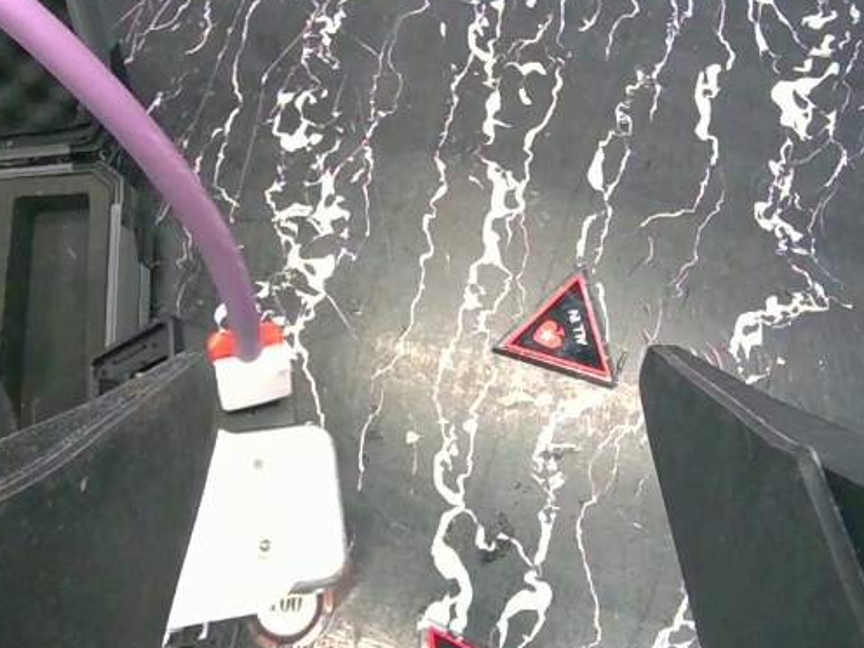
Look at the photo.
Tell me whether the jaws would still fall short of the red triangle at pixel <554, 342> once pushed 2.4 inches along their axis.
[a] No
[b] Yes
[b]
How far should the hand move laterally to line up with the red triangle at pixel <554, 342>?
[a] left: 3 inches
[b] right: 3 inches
[b]
